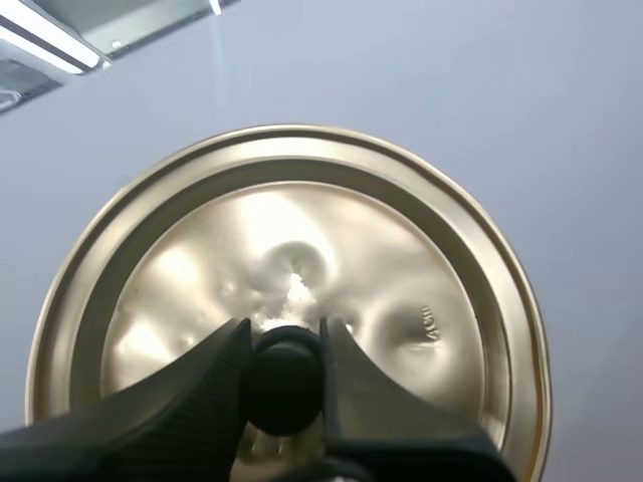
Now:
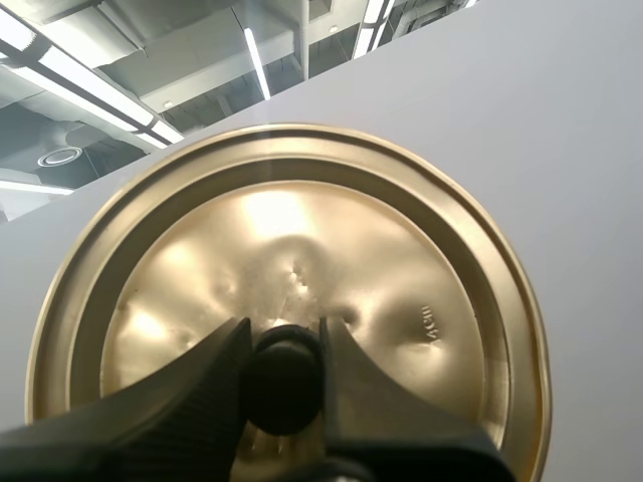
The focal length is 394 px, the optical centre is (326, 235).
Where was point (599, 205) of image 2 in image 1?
[559, 127]
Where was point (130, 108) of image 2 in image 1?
[72, 48]
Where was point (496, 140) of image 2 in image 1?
[458, 60]
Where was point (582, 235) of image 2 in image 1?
[541, 159]
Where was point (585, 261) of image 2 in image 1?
[543, 185]
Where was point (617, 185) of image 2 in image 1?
[578, 106]
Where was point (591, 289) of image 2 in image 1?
[547, 213]
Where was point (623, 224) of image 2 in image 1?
[581, 147]
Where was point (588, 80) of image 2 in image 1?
out of view
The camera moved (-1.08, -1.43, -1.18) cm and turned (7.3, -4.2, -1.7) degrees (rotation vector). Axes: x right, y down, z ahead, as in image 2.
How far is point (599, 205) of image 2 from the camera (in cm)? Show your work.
Match in image 1: (559, 127)
Lens distortion: small
Corrected for the turn = (559, 127) rotated by (-7.3, 4.2, 1.7) degrees = (596, 183)
Disparity in y = 183 - 205 = -22 px
Pixels from centre = 183 - 235 = -52 px
Depth = (focal length · move down - pixels from centre · move ahead) / disparity = (394 · (-1.43) - (-52) · (-1.18)) / (-22) = (-563.42 - 61.36) / (-22) = -624.78 / (-22) = 28.4 cm
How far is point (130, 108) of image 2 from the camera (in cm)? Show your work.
Match in image 1: (72, 48)
Lens distortion: small
Corrected for the turn = (72, 48) rotated by (-7.3, 4.2, 1.7) degrees = (127, 106)
Disparity in x = 127 - 130 = -3 px, too small to triangulate
Depth ≈ 206.1 cm
